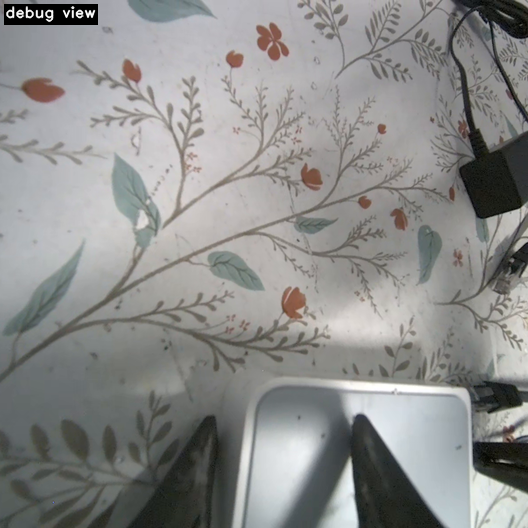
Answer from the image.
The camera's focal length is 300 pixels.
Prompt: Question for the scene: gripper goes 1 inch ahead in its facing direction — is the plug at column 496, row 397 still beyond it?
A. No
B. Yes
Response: B.

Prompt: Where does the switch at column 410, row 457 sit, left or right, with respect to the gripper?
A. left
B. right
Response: B.

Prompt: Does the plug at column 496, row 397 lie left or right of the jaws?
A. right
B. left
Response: A.

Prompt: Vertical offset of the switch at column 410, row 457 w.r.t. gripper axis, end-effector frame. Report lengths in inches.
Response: 0.8 inches down

